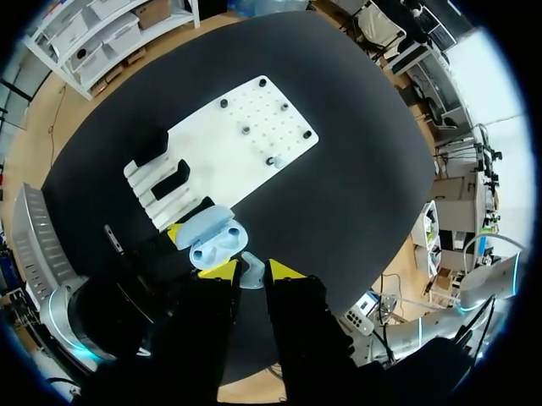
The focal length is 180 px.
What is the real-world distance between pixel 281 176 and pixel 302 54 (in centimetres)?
29.4

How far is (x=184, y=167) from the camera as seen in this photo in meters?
0.213

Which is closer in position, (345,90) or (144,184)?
(144,184)

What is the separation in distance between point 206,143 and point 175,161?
54 mm

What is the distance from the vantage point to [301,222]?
281 mm

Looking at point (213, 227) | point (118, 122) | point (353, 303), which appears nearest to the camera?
point (213, 227)

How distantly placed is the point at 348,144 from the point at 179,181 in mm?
299

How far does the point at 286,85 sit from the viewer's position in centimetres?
28.5

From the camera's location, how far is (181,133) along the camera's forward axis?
0.246m

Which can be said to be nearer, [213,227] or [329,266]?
[213,227]

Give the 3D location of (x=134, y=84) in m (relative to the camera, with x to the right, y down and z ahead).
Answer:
(-0.251, -0.226, 0.236)

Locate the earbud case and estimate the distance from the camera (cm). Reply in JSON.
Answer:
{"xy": [211, 239], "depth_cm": 12.8}

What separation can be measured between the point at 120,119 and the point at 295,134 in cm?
32.0

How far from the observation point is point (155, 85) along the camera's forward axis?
0.802ft

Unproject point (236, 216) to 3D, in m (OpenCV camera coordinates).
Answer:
(-0.035, 0.029, 0.264)

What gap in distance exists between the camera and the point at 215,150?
10.03 inches

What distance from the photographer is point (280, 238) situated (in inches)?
10.83

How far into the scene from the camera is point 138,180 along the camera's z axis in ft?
0.761
